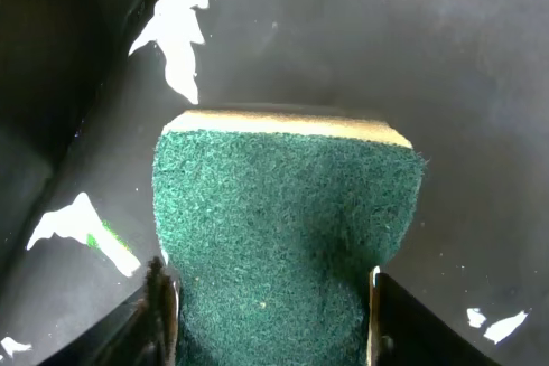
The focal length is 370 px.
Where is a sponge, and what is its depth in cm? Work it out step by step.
Location: (286, 190)
Edge pixels: (160, 238), (401, 238)
Apparent span = 401 - 160 = 241 px
Physical span ≈ 5.2 cm
Depth = focal length · physical span / apparent span = 370 · 5.2 / 241 = 8.0 cm
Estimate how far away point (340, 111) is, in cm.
10.0
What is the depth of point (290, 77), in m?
0.098
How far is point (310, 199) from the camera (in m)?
0.074
